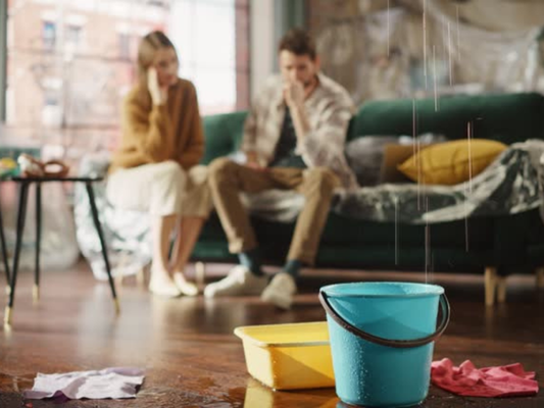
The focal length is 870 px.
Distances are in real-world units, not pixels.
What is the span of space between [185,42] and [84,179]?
333 cm

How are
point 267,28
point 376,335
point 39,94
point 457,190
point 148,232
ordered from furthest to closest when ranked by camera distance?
point 267,28
point 39,94
point 148,232
point 457,190
point 376,335

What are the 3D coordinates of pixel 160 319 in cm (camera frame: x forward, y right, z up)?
(266, -34, -36)

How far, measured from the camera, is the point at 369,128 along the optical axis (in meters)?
3.78

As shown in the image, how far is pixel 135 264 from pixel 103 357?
1836 millimetres

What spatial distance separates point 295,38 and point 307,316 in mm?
1161

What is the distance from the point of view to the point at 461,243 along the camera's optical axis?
3.13 m

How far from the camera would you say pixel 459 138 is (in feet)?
11.7

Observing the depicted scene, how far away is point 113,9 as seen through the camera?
540 centimetres

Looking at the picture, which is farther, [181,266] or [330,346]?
[181,266]

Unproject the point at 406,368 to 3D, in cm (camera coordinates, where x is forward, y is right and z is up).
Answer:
(149, 23, -28)

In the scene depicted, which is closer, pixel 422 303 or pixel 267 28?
pixel 422 303

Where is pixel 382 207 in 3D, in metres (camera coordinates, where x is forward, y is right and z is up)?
(3.22, 0.41, -0.01)

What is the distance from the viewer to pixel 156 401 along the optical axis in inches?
62.7

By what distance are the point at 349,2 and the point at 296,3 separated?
55cm

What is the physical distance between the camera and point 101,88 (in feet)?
17.4

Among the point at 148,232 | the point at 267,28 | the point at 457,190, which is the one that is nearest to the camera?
the point at 457,190

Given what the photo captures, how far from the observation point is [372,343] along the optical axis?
147cm

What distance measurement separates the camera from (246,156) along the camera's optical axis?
3628mm

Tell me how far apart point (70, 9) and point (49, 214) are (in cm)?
136

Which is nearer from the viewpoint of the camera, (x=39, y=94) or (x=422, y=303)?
(x=422, y=303)

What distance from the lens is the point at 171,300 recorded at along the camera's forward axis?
10.4ft

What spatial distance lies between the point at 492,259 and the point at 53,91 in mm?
3059
